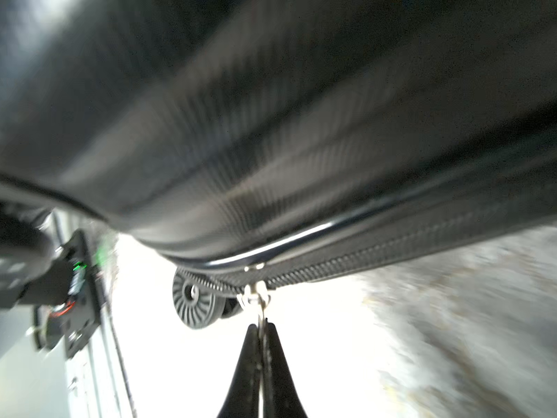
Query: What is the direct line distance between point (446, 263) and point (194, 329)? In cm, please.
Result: 20.9 centimeters.
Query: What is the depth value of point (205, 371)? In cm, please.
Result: 20.0 centimeters.
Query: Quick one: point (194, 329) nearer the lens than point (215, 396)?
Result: No.
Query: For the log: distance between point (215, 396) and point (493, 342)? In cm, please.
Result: 18.9 centimeters.
